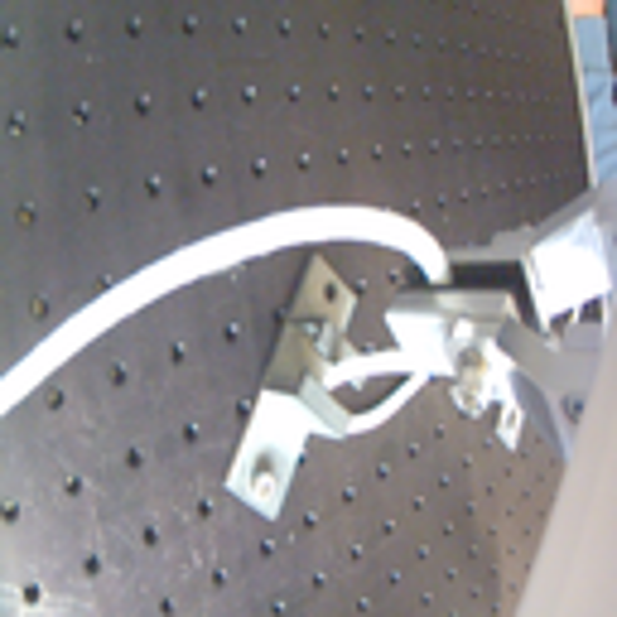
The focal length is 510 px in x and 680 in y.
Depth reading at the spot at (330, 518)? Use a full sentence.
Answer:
The spot at (330, 518) appears at a camera distance of 0.244 m.
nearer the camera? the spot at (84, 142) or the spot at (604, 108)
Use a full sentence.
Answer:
When the spot at (84, 142) and the spot at (604, 108) are compared by distance to the camera, the closer is the spot at (84, 142).
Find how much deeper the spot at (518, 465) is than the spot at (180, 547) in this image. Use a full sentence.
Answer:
How much farther the spot at (518, 465) is than the spot at (180, 547) from the camera: 0.161 m.
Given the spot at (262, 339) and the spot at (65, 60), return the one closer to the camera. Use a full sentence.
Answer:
Checking the spot at (262, 339) against the spot at (65, 60), the one with less depth is the spot at (65, 60).
